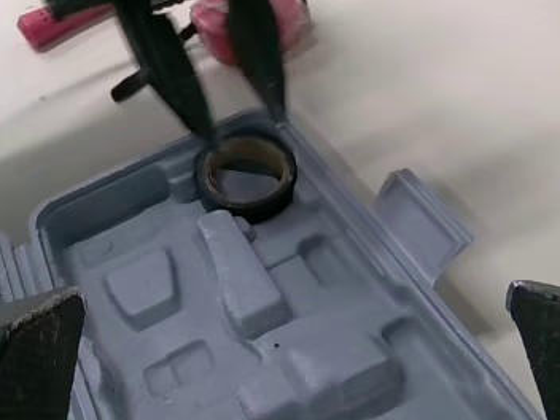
[INFO] nearest pick (pixel <218, 346>, pixel <2, 387>): Pixel <2, 387>
[INFO] nearest pick (pixel <338, 7>, pixel <311, 245>): Pixel <311, 245>
[INFO] nearest pick (pixel <283, 408>, pixel <193, 89>): Pixel <283, 408>
[INFO] range to pixel <94, 239>: 26 cm
[INFO] pixel <2, 387> ↔ pixel <94, 239> distance: 20 cm
